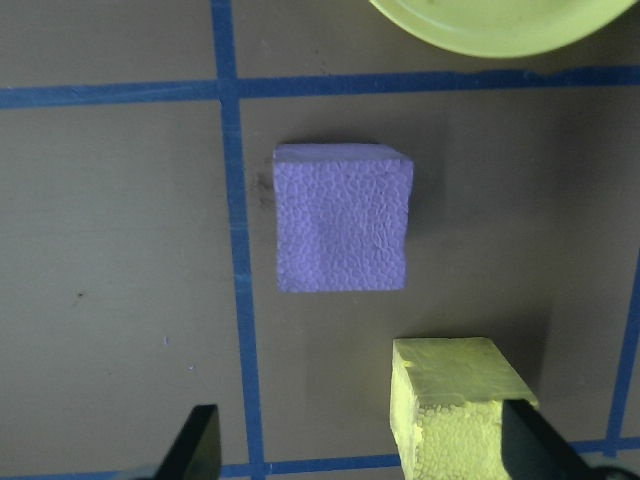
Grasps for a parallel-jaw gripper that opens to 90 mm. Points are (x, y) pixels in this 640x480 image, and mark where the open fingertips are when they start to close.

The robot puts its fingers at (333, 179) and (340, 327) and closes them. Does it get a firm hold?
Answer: No

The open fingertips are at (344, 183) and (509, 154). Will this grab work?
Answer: No

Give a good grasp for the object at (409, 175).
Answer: [[257, 214], [416, 210]]

